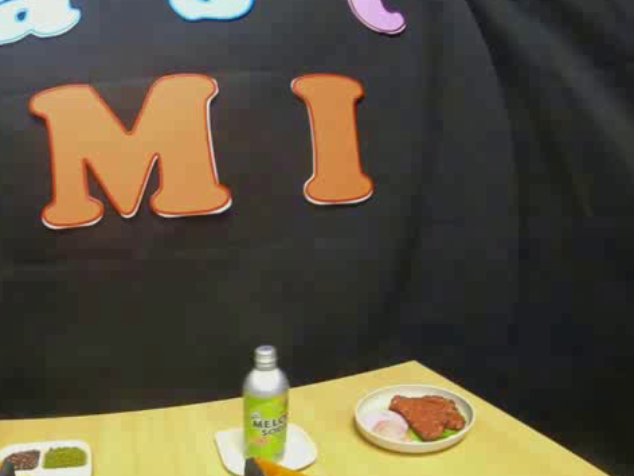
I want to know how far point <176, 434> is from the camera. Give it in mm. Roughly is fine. around 596 millimeters
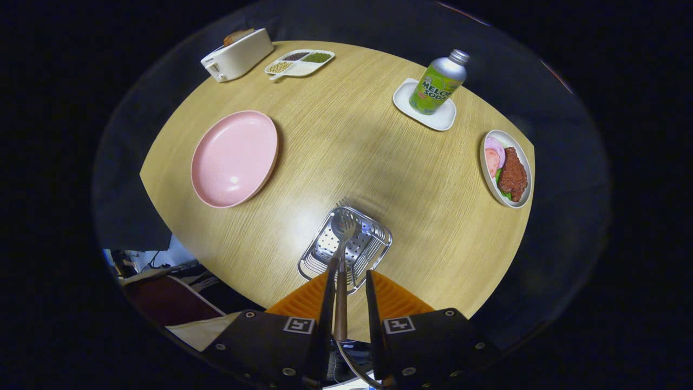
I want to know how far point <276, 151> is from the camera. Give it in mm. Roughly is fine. around 254 millimeters
